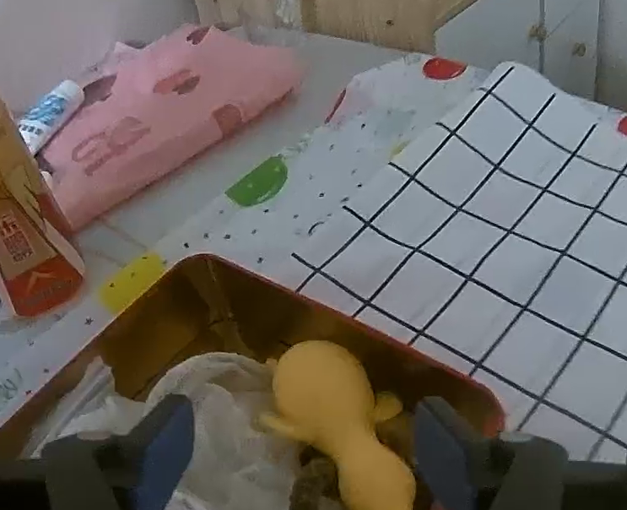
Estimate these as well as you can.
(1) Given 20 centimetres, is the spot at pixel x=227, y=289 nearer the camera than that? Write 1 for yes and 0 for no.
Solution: 0
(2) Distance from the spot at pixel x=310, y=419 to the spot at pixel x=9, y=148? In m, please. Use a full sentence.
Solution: The spot at pixel x=310, y=419 lies at a distance from the spot at pixel x=9, y=148 of about 0.240 metres.
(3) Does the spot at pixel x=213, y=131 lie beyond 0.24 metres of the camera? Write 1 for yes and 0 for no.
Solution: 1
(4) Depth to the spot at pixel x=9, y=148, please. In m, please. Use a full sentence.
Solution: Seen from the camera, the spot at pixel x=9, y=148 lies at a depth of 0.342 metres.
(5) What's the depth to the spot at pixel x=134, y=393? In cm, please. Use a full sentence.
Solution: In this image, the depth of the spot at pixel x=134, y=393 is roughly 31.8 centimetres.
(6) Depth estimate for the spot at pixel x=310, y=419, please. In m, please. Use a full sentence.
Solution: Seen from the camera, the spot at pixel x=310, y=419 lies at a depth of 0.251 metres.
